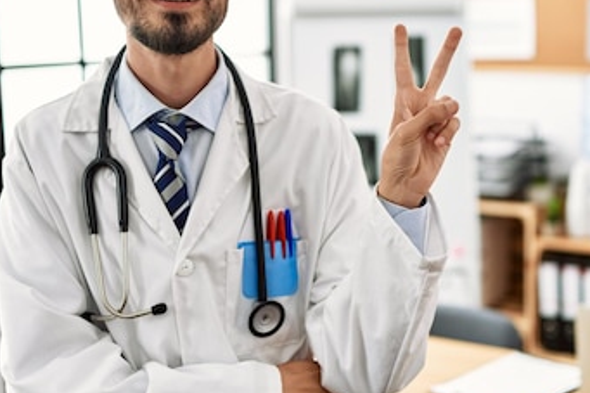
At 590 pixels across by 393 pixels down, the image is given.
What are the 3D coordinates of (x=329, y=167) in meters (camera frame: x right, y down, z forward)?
(0.05, -0.05, 1.52)

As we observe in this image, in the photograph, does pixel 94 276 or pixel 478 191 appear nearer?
pixel 94 276

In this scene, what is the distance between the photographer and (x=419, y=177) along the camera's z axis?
1329mm

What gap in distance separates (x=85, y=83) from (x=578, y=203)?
269 cm

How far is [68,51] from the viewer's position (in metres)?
3.37

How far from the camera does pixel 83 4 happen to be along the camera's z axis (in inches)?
134

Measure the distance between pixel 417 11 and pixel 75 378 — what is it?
2.65 metres

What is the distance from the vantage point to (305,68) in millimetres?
3825

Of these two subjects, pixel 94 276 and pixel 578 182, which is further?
pixel 578 182

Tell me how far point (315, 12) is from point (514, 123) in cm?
102

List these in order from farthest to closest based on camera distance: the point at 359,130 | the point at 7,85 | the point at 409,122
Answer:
1. the point at 359,130
2. the point at 7,85
3. the point at 409,122

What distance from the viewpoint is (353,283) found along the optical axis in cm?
137

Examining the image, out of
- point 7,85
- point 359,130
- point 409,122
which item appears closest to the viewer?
point 409,122

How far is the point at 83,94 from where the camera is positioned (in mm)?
1522

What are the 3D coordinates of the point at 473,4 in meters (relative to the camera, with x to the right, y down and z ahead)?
(0.78, -0.84, 4.26)

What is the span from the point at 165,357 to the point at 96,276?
0.49ft

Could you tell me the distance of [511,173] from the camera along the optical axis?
394 cm

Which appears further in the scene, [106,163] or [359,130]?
[359,130]

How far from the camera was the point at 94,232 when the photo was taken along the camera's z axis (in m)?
1.43

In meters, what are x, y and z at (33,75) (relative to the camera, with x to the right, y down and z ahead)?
(-0.82, -0.39, 3.24)

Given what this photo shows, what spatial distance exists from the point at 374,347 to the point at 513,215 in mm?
2684

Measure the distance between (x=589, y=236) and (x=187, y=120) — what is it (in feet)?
8.88

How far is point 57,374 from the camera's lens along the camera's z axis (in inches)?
55.2
